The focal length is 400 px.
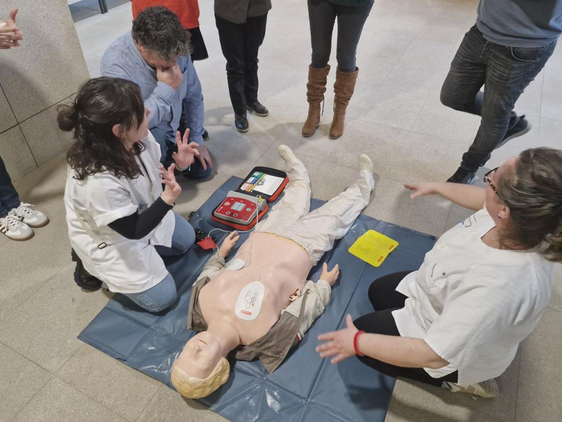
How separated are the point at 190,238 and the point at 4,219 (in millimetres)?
1095

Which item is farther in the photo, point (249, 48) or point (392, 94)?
point (392, 94)

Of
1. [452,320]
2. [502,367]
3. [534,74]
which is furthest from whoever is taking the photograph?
[534,74]

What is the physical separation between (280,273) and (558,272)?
1430 millimetres

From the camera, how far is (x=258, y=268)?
5.94 ft

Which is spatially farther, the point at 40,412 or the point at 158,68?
the point at 158,68

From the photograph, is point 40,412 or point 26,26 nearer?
point 40,412

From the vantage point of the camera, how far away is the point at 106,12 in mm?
5152

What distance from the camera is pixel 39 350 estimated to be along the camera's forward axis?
1.78 metres

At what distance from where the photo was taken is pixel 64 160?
281cm

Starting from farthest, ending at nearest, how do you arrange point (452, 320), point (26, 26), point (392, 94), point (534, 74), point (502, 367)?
point (392, 94)
point (26, 26)
point (534, 74)
point (502, 367)
point (452, 320)

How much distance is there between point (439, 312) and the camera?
1358 millimetres

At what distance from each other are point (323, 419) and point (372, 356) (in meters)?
0.48

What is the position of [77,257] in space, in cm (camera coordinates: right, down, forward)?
(-100, 23, 197)

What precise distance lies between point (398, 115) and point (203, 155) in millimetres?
1639

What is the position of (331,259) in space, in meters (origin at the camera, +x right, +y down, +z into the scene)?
(0.26, 0.25, 2.11)

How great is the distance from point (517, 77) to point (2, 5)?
2.72 m

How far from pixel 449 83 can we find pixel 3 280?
2608 millimetres

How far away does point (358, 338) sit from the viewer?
1.24m

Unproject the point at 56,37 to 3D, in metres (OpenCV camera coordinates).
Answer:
(-1.42, -1.10, 2.53)

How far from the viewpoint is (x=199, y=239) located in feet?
7.23

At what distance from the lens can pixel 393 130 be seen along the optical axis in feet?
10.1

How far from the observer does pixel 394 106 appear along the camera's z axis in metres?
3.33
